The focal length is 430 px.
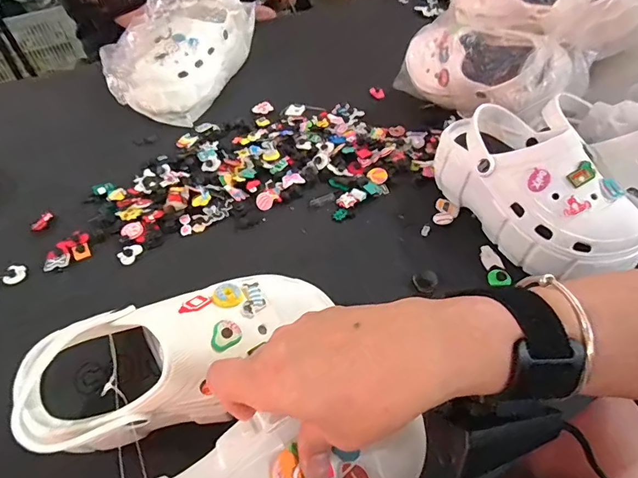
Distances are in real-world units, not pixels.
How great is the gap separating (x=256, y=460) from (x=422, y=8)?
1.013 m

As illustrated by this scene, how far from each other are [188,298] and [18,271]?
305 millimetres

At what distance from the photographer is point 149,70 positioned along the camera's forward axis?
0.700m

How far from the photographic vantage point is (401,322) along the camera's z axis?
20.0 centimetres

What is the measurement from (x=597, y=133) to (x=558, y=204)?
0.397 ft

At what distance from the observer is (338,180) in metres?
0.589

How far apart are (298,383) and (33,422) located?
242 mm

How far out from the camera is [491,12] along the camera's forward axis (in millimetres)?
590

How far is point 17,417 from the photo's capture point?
0.971 ft

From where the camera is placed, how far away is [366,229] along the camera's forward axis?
53.7 centimetres

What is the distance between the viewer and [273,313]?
13.68 inches

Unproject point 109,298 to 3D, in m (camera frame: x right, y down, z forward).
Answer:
(-0.235, 0.067, 0.486)

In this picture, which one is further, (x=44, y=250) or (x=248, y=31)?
(x=248, y=31)

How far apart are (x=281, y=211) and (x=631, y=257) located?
0.391 meters

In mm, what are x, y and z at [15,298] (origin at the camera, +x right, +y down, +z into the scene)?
(-338, 67, 486)

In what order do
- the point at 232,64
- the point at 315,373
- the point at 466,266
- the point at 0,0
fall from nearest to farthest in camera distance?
1. the point at 315,373
2. the point at 466,266
3. the point at 232,64
4. the point at 0,0

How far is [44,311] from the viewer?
47.4 cm

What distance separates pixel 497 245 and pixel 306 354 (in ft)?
1.168

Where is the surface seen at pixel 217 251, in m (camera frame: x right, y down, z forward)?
(-0.123, 0.016, 0.523)

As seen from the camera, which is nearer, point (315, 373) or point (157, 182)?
point (315, 373)

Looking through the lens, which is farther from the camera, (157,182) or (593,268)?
(157,182)

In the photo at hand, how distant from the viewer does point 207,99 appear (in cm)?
74.2

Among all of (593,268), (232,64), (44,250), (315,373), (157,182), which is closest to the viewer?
(315,373)
